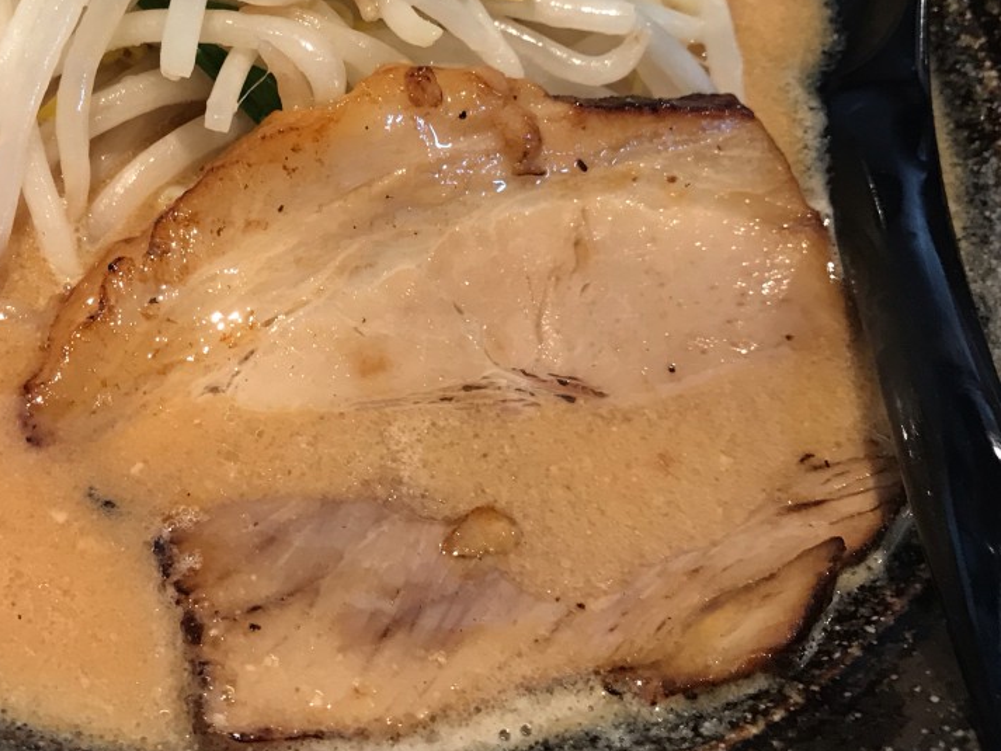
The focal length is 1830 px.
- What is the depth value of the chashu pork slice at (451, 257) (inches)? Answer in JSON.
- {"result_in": 8.9}
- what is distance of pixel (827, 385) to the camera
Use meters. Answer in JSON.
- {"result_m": 0.228}
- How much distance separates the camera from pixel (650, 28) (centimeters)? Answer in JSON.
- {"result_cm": 25.2}
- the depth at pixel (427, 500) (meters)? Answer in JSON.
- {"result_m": 0.216}
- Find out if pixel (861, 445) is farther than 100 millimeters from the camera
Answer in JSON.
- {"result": true}
